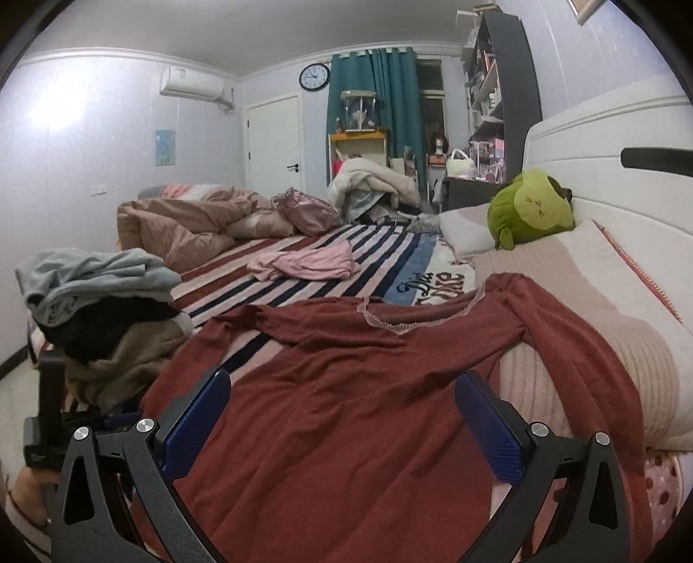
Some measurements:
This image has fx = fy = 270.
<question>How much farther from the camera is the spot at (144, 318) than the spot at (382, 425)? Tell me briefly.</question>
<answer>by 83 mm</answer>
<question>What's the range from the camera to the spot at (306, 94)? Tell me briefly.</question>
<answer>I'd say 2666 mm.</answer>
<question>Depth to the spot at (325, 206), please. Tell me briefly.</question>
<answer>Approximately 1200 mm.</answer>
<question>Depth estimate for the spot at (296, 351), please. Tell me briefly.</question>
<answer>Maybe 371 mm.</answer>
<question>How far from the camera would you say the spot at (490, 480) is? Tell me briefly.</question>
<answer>I'd say 157 mm.</answer>
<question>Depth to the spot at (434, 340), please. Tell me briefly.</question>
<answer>354 mm or so.</answer>
